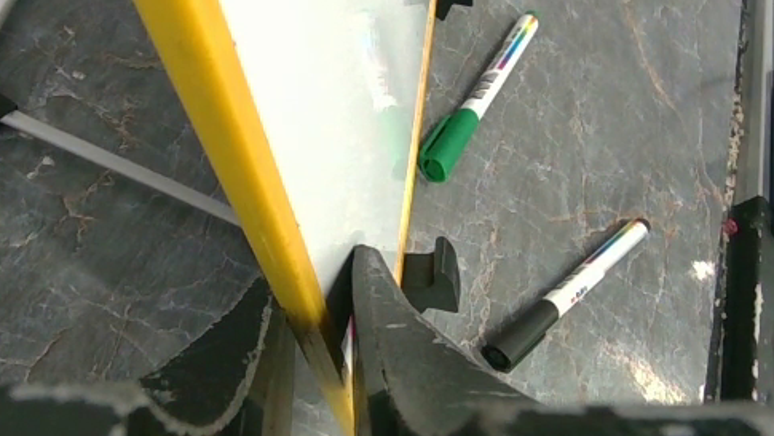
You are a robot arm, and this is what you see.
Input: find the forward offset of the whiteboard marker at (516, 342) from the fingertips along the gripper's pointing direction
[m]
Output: Around 0.037 m to go.
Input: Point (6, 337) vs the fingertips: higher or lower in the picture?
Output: Point (6, 337) is lower in the picture.
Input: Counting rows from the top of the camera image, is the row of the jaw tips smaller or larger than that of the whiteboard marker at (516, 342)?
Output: The row number is smaller for the jaw tips.
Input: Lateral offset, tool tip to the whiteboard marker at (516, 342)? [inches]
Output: I'd say 2.8 in to the right.
